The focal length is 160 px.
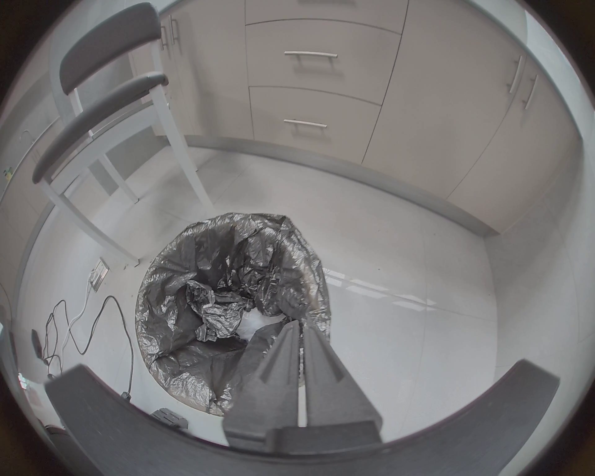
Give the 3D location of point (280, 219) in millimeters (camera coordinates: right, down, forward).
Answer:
(-25, -27, 233)

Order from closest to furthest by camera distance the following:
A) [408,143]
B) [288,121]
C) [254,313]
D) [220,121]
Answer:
1. [254,313]
2. [408,143]
3. [288,121]
4. [220,121]

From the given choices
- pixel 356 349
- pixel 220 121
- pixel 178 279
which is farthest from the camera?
pixel 220 121

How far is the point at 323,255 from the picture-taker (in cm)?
47.3

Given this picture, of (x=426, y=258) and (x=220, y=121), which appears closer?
(x=426, y=258)

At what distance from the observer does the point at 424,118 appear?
325mm

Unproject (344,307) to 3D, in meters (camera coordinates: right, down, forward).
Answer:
(0.124, 0.182, 0.397)

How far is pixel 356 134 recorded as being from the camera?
46.3 centimetres

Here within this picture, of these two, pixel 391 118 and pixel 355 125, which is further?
pixel 355 125

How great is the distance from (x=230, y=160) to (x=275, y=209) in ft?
1.376

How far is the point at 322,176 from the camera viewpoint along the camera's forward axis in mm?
674

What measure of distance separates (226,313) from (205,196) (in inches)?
14.18

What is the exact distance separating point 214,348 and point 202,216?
0.461 m

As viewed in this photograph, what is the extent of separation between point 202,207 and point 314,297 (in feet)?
1.840

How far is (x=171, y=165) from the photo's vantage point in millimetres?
708

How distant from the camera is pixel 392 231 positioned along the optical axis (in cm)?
53.6

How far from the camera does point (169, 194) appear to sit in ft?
1.914

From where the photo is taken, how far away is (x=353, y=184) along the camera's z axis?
25.96 inches

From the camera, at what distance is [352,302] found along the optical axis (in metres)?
0.403

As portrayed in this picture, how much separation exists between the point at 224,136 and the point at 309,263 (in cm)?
76.6

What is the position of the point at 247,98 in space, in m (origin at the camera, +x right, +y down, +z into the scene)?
(-0.185, -0.519, 0.463)

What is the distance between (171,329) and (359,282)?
0.441m

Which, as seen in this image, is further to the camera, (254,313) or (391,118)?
(391,118)
